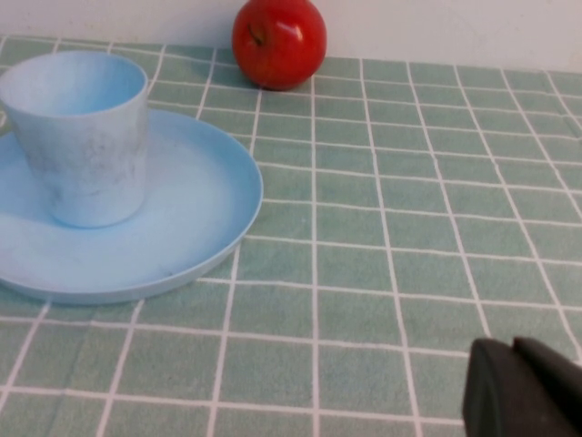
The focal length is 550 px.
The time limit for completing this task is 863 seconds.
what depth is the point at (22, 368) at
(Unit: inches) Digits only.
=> 11.3
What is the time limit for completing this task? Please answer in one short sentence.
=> The time limit is 863 seconds.
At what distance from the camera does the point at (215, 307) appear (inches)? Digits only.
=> 12.6
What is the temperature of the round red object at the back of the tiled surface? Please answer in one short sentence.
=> The temperature of the round red object cannot be determined from the photo.
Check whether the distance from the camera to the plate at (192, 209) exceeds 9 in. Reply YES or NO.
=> YES
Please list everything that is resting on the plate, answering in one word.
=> Cup
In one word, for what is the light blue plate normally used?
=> Serving
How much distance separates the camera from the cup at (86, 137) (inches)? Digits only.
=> 11.6
